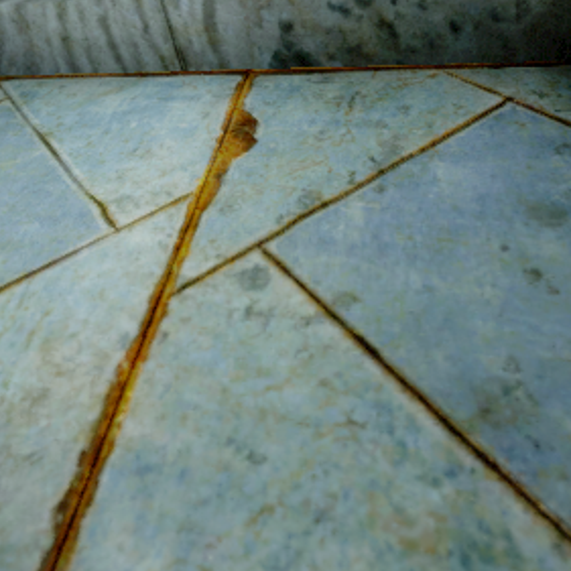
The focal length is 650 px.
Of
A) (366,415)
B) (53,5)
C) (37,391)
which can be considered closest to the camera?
(366,415)

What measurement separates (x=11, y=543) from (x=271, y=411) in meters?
0.24

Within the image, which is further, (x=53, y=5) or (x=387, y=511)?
(x=53, y=5)

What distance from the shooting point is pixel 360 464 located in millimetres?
610

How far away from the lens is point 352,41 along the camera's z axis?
1.06m

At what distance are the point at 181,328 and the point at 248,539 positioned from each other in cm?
23

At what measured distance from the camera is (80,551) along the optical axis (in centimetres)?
58

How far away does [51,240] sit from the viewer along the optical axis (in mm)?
847

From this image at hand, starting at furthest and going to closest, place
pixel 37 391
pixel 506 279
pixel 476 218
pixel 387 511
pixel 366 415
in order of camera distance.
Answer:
pixel 476 218 > pixel 506 279 > pixel 37 391 > pixel 366 415 > pixel 387 511

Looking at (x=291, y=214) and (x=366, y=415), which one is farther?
(x=291, y=214)

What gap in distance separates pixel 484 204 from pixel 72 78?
0.80 m

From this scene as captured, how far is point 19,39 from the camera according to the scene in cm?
114

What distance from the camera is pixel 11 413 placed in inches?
26.5

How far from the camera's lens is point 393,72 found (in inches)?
42.1

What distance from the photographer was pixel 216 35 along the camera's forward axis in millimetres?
1084

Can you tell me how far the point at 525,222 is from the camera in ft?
2.60

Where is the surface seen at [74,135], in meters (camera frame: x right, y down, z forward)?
(-0.35, -0.25, 1.03)

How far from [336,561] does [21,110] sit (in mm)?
907

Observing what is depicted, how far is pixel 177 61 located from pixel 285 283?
0.59 m

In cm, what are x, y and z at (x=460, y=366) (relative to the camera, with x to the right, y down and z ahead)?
(16, 7, 67)

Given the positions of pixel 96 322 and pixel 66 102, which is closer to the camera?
pixel 96 322

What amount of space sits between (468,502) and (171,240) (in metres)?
0.44

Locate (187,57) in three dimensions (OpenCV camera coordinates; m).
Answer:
(-0.18, -0.42, 1.13)
